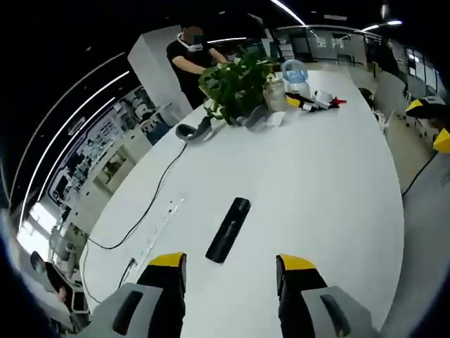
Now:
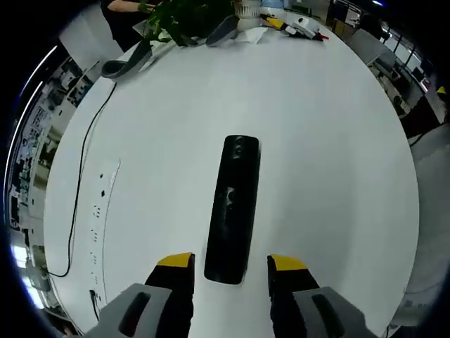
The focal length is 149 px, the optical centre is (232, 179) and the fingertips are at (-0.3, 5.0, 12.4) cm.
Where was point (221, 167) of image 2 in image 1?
[231, 209]
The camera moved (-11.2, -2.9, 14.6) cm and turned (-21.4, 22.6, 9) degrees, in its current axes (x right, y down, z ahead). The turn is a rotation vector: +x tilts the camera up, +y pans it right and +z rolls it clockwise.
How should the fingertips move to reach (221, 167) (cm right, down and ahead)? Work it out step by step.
In image 1: (231, 209)
Lens distortion: small
Without the rotation = (231, 209) rotated by (21.4, -22.6, -9) degrees = (169, 157)
Disparity in x = 169 - 221 = -52 px
Pixels from centre = 169 - 232 = -63 px
Depth = (focal length * move right - pixels from centre * move ahead) / disparity = (149 * (-11.2) - (-63) * 14.6) / (-52) = (-1668.8 - (-919.8)) / (-52) = -749 / (-52) = 14.4 cm
Right of the camera = (x - centre x) * depth / focal length = (221 - 232) * 14.4 / 149 = -1.1 cm
Down from the camera = (y - centre y) * depth / focal length = (167 - 179) * 14.4 / 149 = -1.2 cm
From the fingertips = (right, down, depth) - fingertips = (-1.1, -1.2, 14.4) - (-0.3, 5.0, 12.4) = (-0.8, -6.2, 2.0) cm
Is that point where the fingertips would close? no
